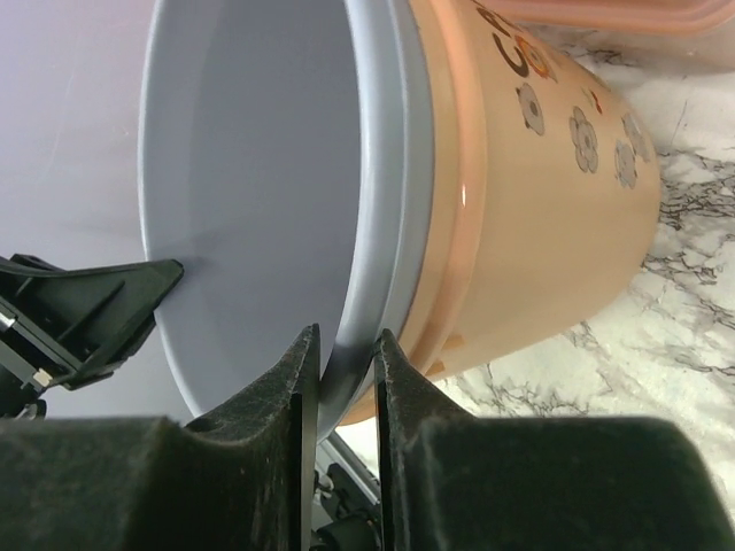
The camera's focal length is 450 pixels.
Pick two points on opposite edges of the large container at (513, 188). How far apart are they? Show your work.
True span ≈ 34.0 cm
Edge pixels: (142, 218), (656, 218)
Span in the image = 656 - 142 = 514 px
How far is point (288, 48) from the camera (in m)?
0.254
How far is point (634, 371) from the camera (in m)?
0.326
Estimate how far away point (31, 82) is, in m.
0.413
